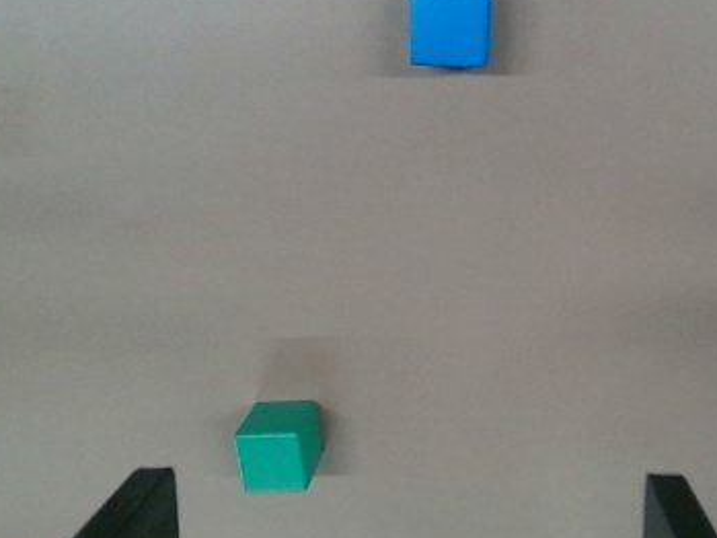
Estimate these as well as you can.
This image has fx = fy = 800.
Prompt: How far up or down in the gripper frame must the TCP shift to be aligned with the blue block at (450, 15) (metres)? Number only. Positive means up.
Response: 0.14

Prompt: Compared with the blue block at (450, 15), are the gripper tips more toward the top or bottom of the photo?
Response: bottom

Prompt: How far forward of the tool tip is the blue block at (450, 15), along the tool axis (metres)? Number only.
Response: 0.35

